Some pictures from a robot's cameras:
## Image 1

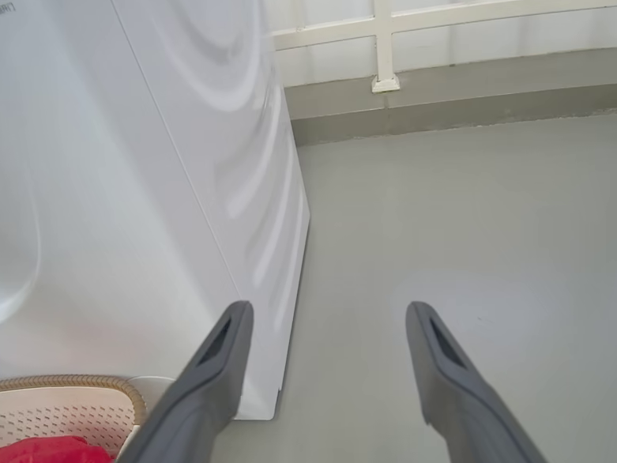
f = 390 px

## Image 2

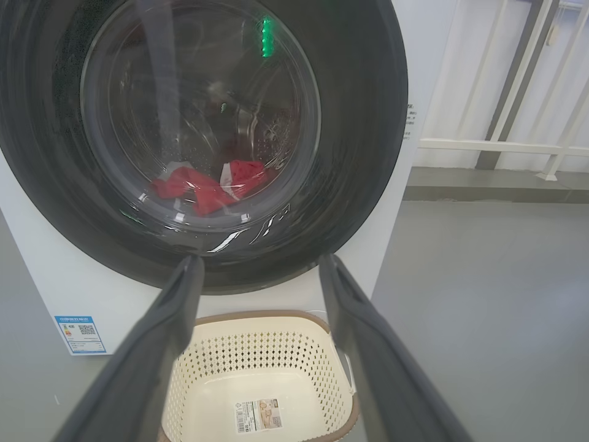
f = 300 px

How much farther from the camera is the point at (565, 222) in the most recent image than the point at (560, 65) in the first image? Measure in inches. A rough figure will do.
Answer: 12 in
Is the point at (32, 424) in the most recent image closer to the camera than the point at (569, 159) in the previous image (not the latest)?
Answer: yes
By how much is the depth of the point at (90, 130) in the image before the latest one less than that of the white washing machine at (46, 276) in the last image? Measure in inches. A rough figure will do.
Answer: 8 in
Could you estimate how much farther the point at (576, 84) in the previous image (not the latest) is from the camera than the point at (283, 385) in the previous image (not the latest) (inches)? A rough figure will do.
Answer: 17 in
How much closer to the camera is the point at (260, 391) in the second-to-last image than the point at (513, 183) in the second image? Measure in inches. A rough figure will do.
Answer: 45 in
